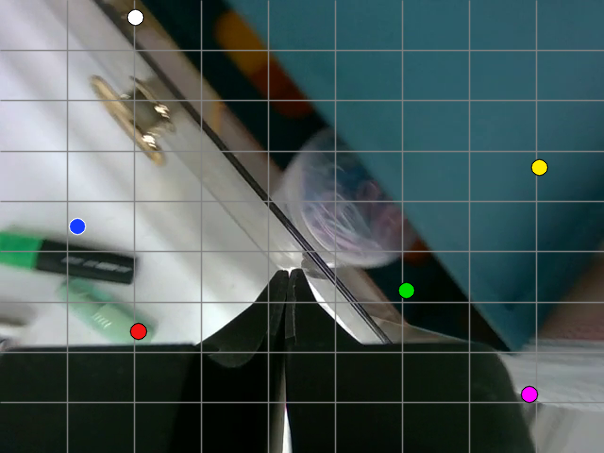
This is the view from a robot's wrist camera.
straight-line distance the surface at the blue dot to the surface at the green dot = 0.269 m
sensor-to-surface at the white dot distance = 0.204 m
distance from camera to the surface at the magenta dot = 0.136 m
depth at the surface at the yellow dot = 0.152 m
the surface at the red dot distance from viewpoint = 0.304 m
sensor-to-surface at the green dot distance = 0.212 m
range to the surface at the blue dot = 0.310 m
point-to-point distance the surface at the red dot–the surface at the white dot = 0.228 m
